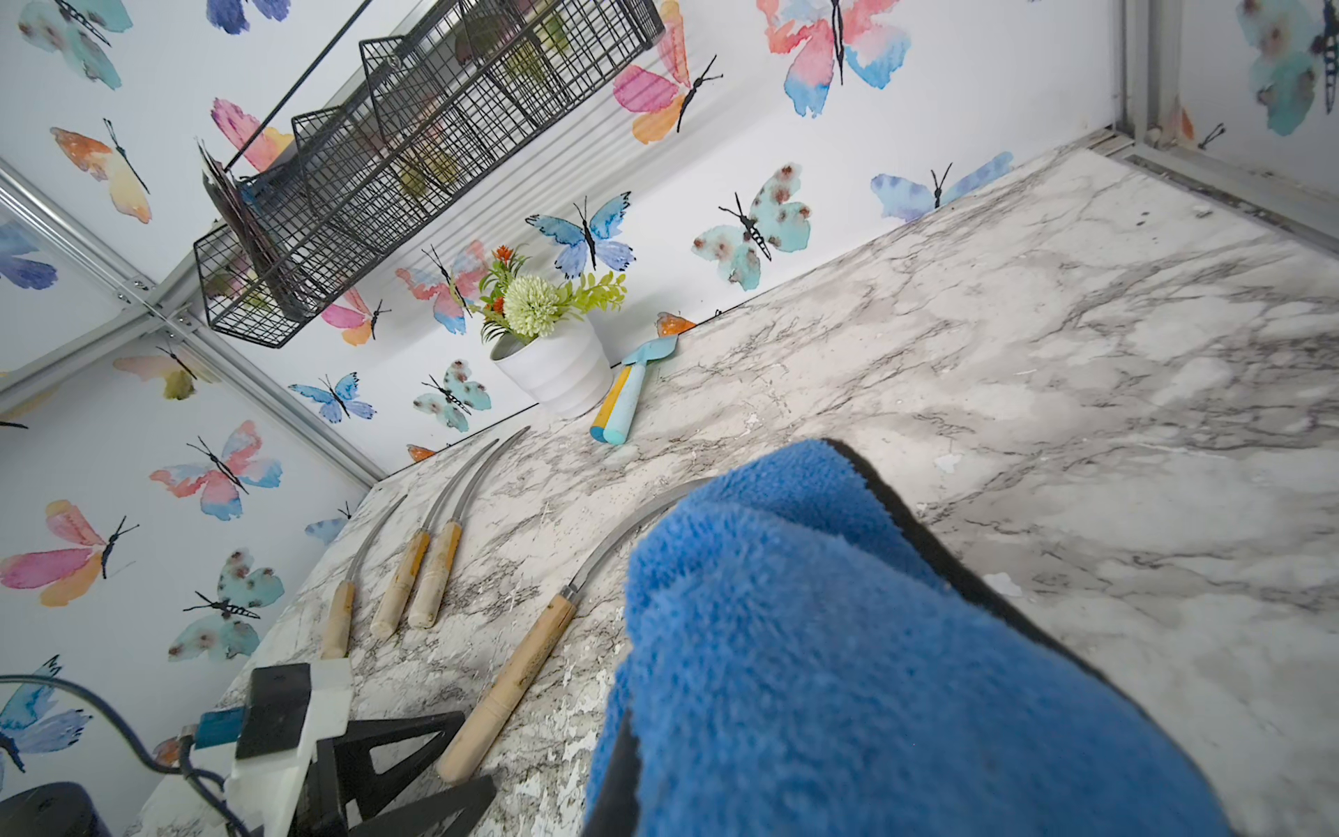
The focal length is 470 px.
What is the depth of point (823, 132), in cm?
50.2
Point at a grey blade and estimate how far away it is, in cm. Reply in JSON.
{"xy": [611, 538], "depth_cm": 40.6}
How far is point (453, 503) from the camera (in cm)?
63.3
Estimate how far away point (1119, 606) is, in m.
0.204
